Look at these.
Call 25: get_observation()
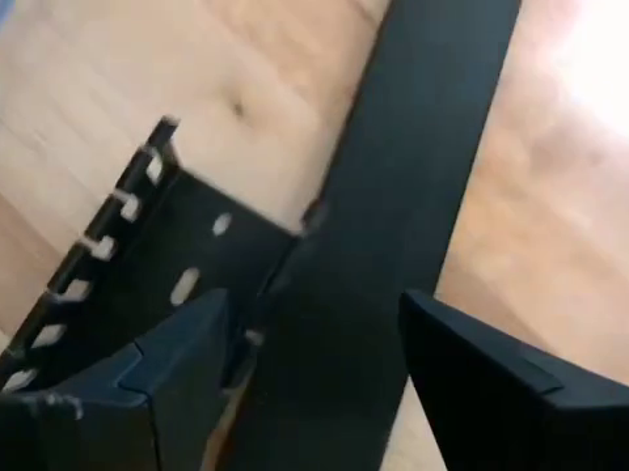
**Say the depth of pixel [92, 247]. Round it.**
Roughly 0.12 metres.

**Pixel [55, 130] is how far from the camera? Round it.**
0.14 metres from the camera.

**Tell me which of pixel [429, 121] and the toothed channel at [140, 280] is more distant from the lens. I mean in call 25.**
Looks like pixel [429, 121].

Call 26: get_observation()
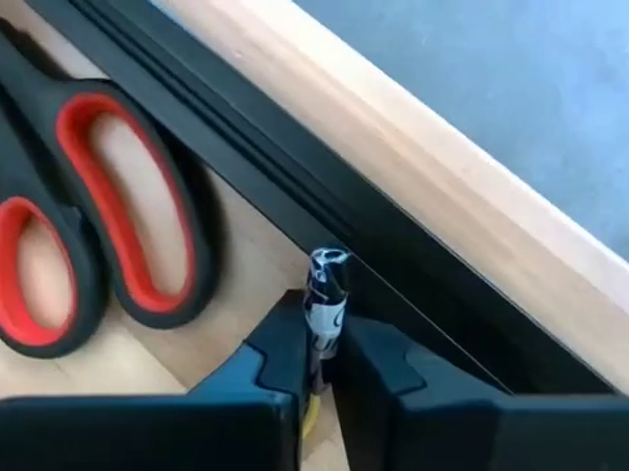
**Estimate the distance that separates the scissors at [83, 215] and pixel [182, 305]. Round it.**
Looks like 0.04 metres.

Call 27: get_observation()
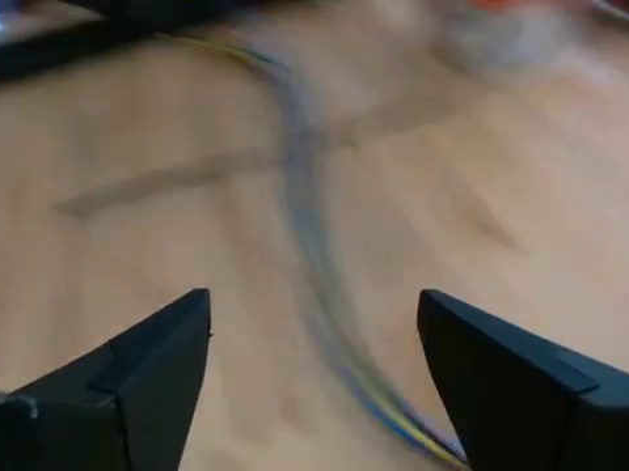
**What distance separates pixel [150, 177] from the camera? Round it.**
I'd say 0.30 metres.

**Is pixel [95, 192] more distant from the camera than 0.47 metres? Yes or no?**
No

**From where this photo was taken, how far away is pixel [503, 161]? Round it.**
0.28 metres, roughly.

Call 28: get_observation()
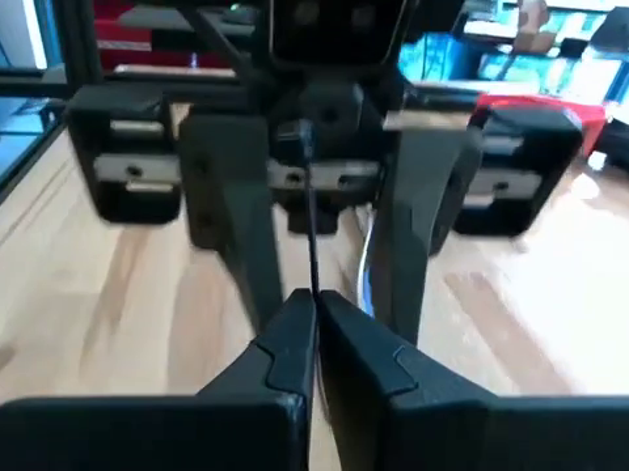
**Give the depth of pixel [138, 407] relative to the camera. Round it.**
Around 0.03 metres.

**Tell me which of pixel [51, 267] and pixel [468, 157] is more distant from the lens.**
Pixel [51, 267] is deeper.

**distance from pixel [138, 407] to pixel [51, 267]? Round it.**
Roughly 0.27 metres.

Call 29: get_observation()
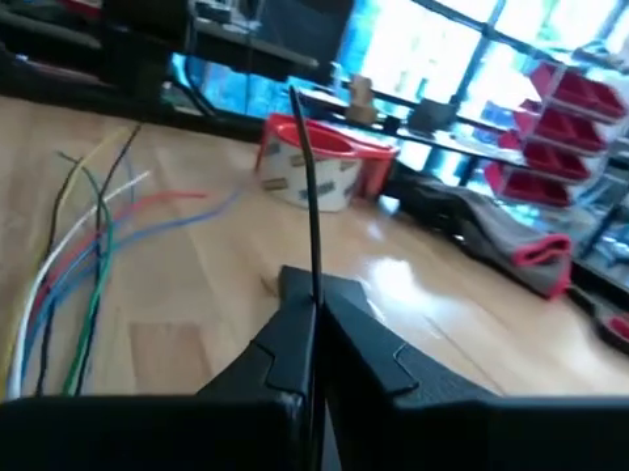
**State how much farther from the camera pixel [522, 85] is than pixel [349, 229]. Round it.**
By about 3.91 metres.

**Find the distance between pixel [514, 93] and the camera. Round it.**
4.29 metres from the camera.

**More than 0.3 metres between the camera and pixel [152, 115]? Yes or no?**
Yes

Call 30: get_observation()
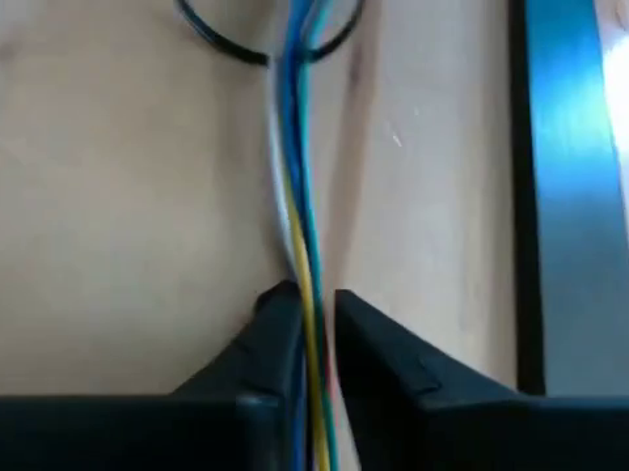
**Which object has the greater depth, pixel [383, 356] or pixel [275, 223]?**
Pixel [275, 223] is the farther one.

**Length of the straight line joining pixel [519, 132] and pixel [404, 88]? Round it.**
Approximately 0.05 metres.

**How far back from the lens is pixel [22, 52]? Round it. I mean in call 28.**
I'd estimate 2.43 metres.

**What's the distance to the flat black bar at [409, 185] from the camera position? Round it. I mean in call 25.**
Maybe 0.15 metres.

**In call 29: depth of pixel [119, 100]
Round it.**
Estimated at 0.46 metres.

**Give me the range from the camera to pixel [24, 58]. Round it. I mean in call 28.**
Somewhere near 2.44 metres.

